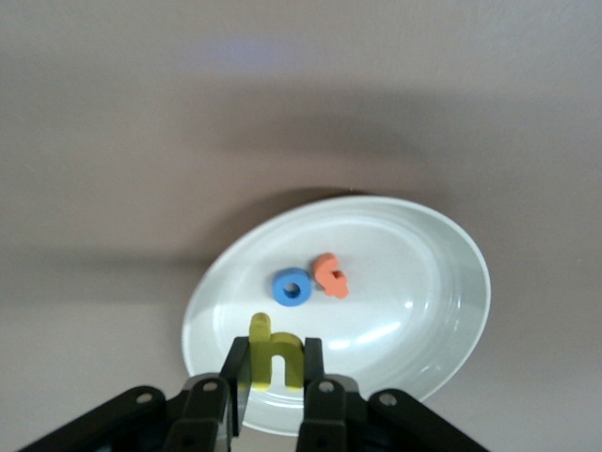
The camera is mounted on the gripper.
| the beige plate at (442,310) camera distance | 25.9 cm |
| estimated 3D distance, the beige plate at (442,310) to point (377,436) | 17.4 cm |
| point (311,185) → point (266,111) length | 4.7 cm |
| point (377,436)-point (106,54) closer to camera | point (377,436) |
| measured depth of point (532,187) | 23.1 cm |
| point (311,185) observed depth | 20.6 cm |
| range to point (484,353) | 30.1 cm |
